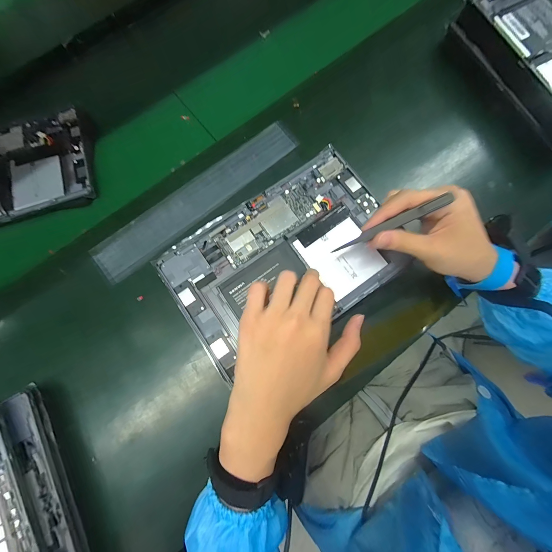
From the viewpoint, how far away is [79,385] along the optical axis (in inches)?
12.83

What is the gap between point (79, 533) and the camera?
11.10 inches

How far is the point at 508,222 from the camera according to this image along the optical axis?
29.5 cm

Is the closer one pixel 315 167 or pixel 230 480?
pixel 230 480

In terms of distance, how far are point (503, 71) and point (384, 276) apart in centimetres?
35.9

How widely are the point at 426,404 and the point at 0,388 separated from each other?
58.0 centimetres

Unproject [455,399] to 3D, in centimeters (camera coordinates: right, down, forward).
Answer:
(25.9, 17.9, 38.5)

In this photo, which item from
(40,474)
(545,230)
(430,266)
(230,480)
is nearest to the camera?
(230,480)

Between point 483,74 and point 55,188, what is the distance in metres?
0.648

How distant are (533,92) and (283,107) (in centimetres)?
33.5

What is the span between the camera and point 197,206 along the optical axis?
0.378 metres

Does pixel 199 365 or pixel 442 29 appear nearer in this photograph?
pixel 199 365

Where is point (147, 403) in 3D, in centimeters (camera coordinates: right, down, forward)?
(-15.6, 15.5, 32.4)

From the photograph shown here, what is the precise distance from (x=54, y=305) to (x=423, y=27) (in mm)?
694

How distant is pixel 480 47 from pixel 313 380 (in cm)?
52.7

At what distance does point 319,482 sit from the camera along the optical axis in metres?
0.398

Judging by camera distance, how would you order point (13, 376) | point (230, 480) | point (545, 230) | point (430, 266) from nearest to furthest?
point (230, 480) → point (430, 266) → point (13, 376) → point (545, 230)

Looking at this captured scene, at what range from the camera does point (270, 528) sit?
0.788ft

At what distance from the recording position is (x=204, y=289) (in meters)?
0.297

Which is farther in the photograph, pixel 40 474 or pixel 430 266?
pixel 40 474

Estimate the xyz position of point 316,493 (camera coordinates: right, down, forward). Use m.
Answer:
(0.062, 0.330, 0.404)

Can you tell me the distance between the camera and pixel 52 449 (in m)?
0.299

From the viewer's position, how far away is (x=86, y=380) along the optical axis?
0.328 metres
